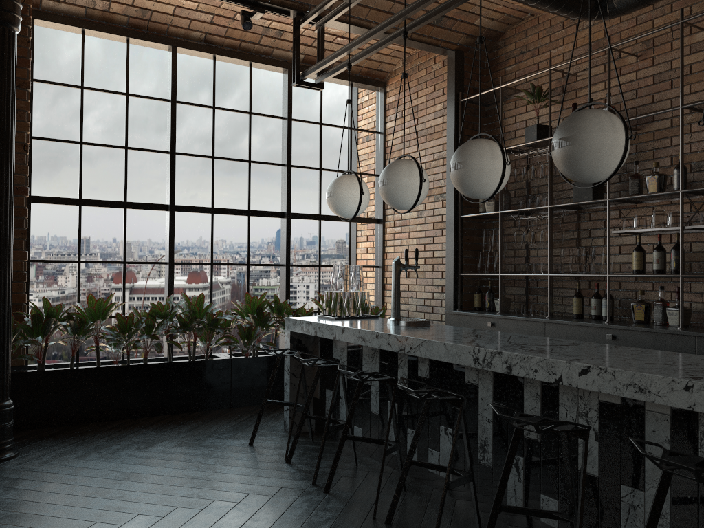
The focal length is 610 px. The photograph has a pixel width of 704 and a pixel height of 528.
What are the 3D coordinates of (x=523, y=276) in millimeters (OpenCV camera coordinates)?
(1629, 121, 5790)

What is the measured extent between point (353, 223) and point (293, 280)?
993mm

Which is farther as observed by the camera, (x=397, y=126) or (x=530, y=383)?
(x=397, y=126)

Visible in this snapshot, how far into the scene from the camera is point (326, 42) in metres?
6.37

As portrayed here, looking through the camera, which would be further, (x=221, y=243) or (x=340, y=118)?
(x=340, y=118)

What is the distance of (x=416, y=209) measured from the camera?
658 centimetres

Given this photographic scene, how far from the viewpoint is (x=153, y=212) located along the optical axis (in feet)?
19.2

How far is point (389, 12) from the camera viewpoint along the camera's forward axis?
5495 millimetres

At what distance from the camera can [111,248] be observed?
5.64m

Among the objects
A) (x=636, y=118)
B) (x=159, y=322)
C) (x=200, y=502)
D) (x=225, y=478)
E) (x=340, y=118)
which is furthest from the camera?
(x=340, y=118)

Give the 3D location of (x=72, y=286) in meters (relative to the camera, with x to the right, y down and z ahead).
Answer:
(-2.51, 0.20, 5.47)

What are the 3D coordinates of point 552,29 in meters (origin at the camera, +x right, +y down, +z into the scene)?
(1.82, -2.13, 5.54)

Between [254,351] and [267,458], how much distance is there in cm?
190

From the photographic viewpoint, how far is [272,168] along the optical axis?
6.48m

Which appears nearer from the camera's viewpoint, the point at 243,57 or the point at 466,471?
the point at 466,471

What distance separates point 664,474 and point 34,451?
396 centimetres

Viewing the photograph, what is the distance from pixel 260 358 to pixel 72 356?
162 cm

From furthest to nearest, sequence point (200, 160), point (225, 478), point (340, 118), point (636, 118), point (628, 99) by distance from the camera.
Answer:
1. point (340, 118)
2. point (200, 160)
3. point (628, 99)
4. point (636, 118)
5. point (225, 478)

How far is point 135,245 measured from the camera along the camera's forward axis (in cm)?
575

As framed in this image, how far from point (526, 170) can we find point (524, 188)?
51 cm

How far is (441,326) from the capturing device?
13.4 ft

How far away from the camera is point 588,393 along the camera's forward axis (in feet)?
8.63

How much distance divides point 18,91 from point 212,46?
1871 millimetres
